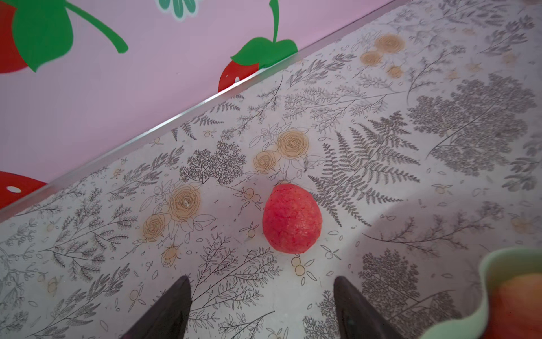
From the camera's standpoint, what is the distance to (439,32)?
0.27 meters

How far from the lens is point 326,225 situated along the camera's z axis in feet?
0.64

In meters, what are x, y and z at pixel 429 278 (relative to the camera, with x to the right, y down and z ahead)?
(0.146, 0.084, 0.166)

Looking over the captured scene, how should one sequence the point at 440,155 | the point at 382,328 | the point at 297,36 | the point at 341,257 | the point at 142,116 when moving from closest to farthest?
the point at 382,328 → the point at 341,257 → the point at 440,155 → the point at 142,116 → the point at 297,36

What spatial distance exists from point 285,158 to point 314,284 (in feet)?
0.42

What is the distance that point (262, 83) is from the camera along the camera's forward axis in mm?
286

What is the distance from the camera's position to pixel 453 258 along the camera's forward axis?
6.67 inches

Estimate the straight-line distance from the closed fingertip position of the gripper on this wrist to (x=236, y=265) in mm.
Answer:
108

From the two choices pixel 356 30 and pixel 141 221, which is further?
pixel 356 30

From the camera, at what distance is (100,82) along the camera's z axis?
0.682ft

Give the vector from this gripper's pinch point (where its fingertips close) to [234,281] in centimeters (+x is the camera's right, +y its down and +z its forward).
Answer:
(-2.8, 4.6, 9.4)

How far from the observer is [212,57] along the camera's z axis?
247 millimetres

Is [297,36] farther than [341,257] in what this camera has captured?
Yes

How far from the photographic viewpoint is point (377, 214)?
19.2cm

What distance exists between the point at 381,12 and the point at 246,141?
303mm

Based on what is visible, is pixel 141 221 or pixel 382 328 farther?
pixel 141 221

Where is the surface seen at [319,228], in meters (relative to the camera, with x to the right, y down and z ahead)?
(0.045, 0.040, 0.156)

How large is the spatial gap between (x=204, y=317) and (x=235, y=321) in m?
0.03

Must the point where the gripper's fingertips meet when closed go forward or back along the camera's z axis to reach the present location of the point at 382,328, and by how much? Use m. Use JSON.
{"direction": "back", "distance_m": 0.032}

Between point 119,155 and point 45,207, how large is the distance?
11.3 centimetres

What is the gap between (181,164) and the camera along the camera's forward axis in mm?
249

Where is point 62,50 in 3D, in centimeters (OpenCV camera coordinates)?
(-18.9, -11.1, 17.8)

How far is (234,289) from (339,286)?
130 mm

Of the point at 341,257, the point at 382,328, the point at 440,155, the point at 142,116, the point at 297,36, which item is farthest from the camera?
the point at 297,36

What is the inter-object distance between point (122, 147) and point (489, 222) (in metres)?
0.42

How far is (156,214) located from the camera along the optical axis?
0.23m

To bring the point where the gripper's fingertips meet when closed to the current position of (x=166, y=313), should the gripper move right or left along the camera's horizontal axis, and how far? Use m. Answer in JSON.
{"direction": "left", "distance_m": 0.035}
